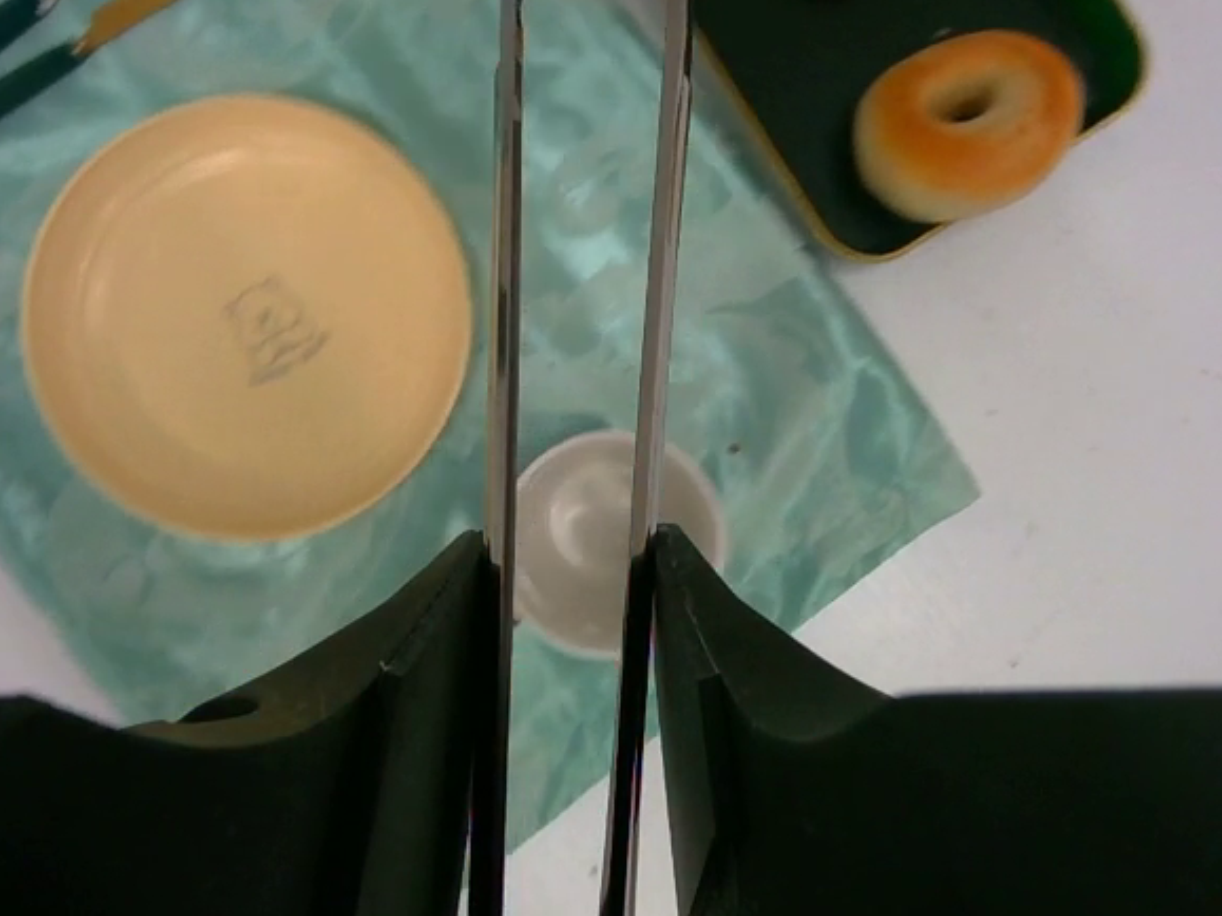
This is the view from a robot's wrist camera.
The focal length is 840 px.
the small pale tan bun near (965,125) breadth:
3.9in
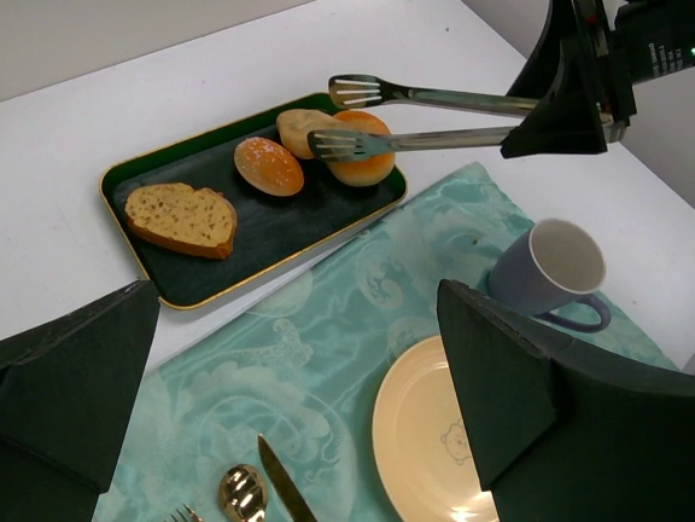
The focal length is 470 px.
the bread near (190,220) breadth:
2.7in
